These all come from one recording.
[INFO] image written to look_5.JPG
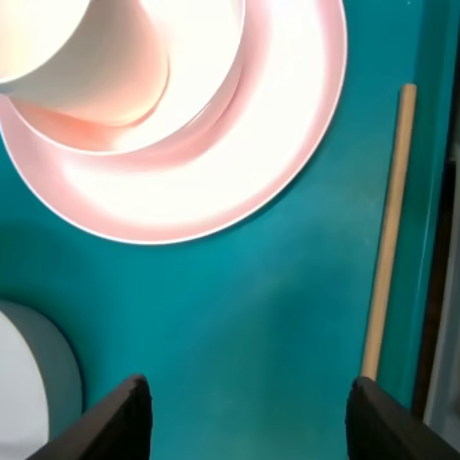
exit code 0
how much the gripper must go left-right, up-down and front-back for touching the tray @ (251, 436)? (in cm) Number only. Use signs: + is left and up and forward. (-0.2, -11.0, 8.6)
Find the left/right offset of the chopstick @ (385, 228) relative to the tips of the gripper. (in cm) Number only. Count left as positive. -6.6
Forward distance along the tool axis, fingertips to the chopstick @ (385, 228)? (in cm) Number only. 12.1
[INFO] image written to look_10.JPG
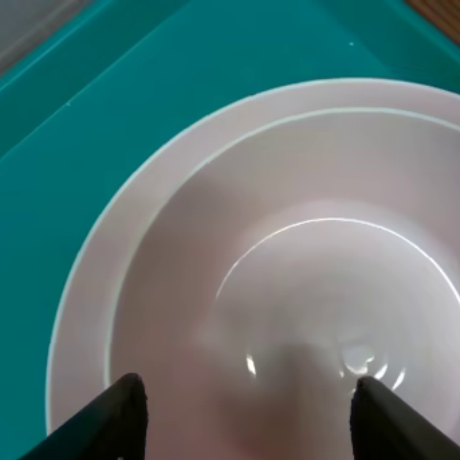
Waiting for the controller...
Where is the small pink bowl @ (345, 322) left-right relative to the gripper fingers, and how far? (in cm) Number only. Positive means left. -3.3
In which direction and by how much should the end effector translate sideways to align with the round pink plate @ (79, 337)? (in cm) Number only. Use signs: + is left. 5.2
